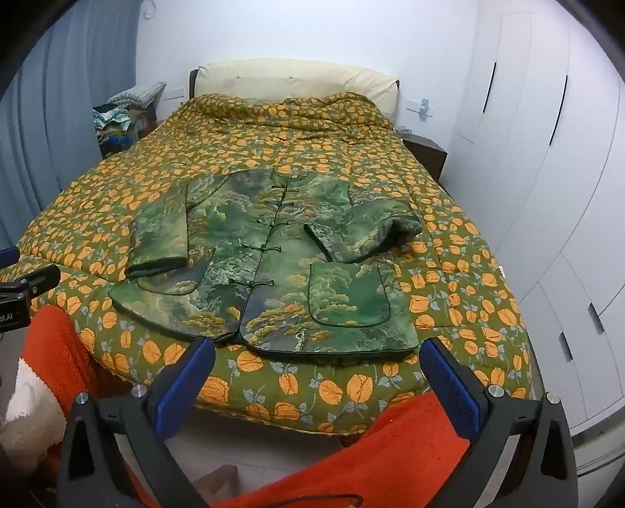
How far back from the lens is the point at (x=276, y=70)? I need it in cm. 135.6 centimetres.
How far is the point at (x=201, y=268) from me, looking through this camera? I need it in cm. Roughly 42.7 centimetres from the viewpoint.
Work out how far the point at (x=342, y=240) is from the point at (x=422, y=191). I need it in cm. I get 49.6 centimetres.
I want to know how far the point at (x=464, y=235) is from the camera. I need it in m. Roughly 0.603 metres.
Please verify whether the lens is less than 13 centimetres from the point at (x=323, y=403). no
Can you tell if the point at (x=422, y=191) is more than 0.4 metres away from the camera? yes
